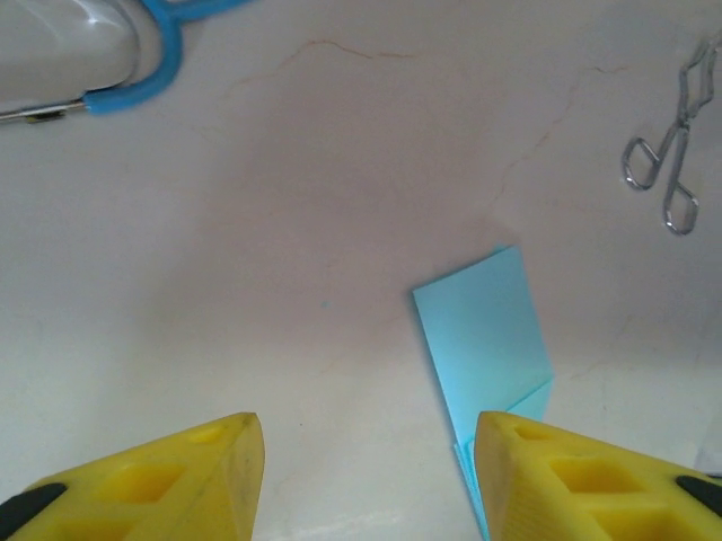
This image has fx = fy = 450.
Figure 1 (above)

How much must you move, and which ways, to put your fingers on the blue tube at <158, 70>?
3.9 inches to the left; 2.6 inches up; 6.3 inches forward
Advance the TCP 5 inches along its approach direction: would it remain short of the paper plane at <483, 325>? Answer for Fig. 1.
Yes
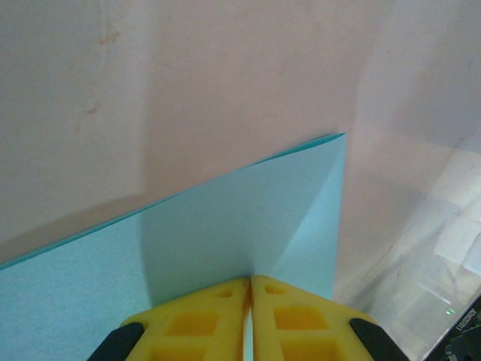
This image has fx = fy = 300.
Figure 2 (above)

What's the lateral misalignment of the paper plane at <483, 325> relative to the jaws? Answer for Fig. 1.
3.1 inches to the right
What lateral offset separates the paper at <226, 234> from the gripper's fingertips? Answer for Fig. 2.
0.2 inches to the left
